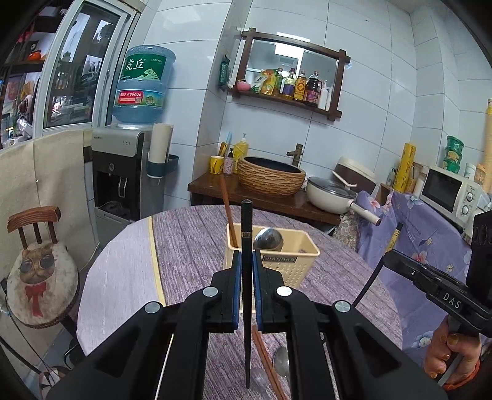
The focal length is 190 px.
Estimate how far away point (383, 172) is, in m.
1.17
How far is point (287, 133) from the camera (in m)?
1.18
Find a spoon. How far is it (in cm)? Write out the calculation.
Pixel: (269, 238)
Endpoints: (267, 250), (270, 227)
Apparent size = sqrt((270 - 267)^2 + (250 - 227)^2) = 23 px
Real size: about 3.2 cm
Distance from the camera = focal length * real size / apparent size = 190 * 3.2 / 23 = 26.4 cm
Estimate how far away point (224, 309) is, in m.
0.07
